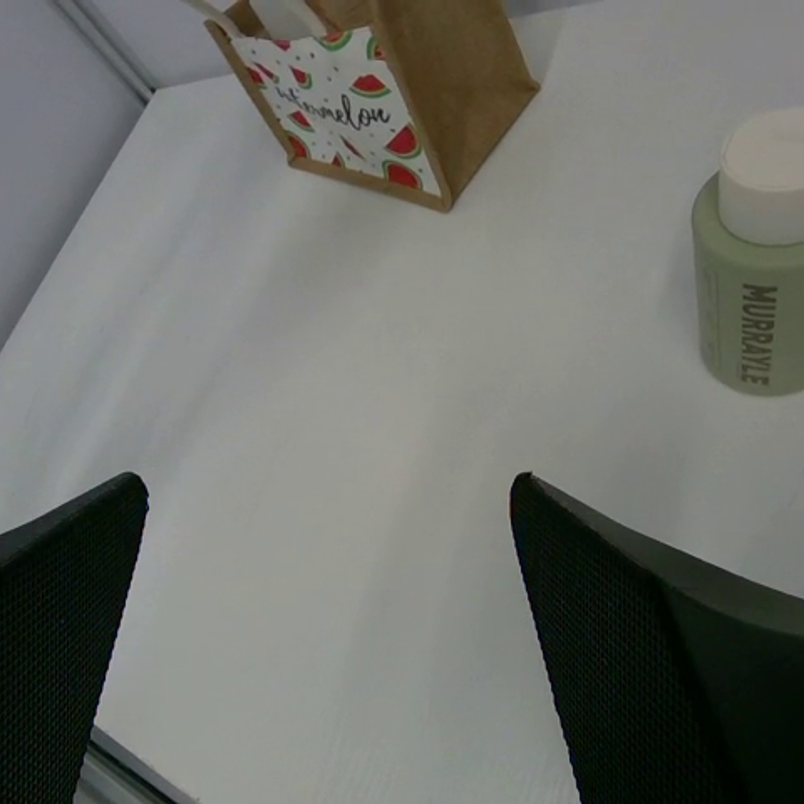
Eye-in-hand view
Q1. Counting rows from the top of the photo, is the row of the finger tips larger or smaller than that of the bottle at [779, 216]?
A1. Larger

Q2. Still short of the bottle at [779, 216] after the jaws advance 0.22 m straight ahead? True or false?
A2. False

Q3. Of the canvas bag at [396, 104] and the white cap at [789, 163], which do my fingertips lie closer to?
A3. white cap

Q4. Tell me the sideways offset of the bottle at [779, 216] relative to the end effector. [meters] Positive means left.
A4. -0.180

